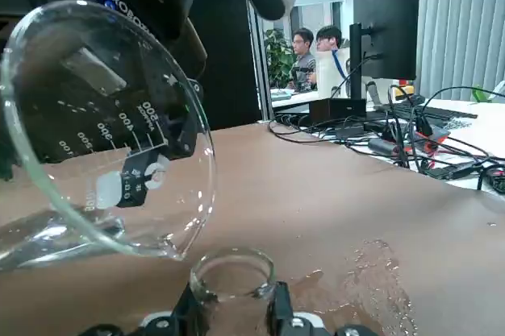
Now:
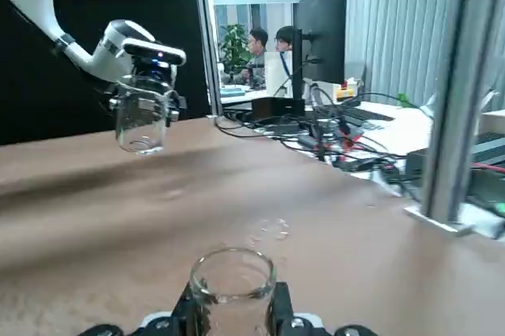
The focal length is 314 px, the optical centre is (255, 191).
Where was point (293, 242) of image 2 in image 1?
[408, 274]
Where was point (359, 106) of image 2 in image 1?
[425, 104]
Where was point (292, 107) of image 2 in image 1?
[352, 108]
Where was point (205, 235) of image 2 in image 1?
[293, 262]
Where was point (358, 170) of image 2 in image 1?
[454, 177]
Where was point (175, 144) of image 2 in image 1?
[231, 153]
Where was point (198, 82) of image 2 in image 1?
[248, 87]
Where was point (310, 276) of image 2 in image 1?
[450, 325]
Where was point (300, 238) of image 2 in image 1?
[416, 268]
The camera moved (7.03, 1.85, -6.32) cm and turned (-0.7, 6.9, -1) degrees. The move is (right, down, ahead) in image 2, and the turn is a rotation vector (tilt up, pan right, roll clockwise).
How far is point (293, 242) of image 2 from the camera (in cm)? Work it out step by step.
Same point in image 1: (408, 274)
Lens distortion: small
Corrected for the turn = (408, 274) rotated by (0.7, -6.9, 1) degrees = (362, 268)
Shift in x = 362 - 293 = 69 px
Pixels from centre = 362 - 255 = 107 px
Depth = (focal length · move right - pixels from centre · move ahead) / shift = (314 · 7.03 - 107 · (-6.32)) / 69 = (2207.42 - (-676.24)) / 69 = 2883.66 / 69 = 41.8 cm
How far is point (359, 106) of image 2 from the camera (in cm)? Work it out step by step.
Same point in image 1: (425, 104)
Lens distortion: small
Corrected for the turn = (425, 104) rotated by (0.7, -6.9, 1) degrees = (381, 107)
Shift in x = 381 - 359 = 22 px
Pixels from centre = 381 - 255 = 126 px
Depth = (focal length · move right - pixels from centre · move ahead) / shift = (314 · 7.03 - 126 · (-6.32)) / 22 = (2207.42 - (-796.32)) / 22 = 3003.74 / 22 = 136.5 cm
